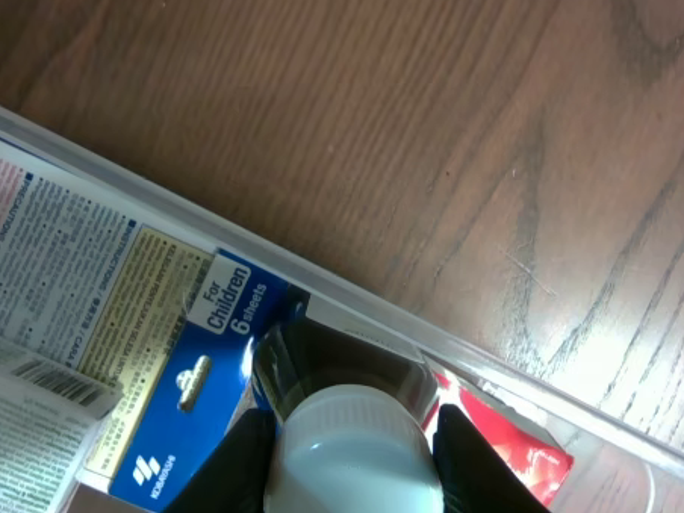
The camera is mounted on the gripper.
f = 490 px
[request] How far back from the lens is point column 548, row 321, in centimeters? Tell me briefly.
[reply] Looks like 21.4 cm.
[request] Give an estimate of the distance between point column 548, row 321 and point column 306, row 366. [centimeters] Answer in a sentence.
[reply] I get 14.7 cm.
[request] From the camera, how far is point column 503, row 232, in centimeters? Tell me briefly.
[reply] 21.1 cm, roughly.
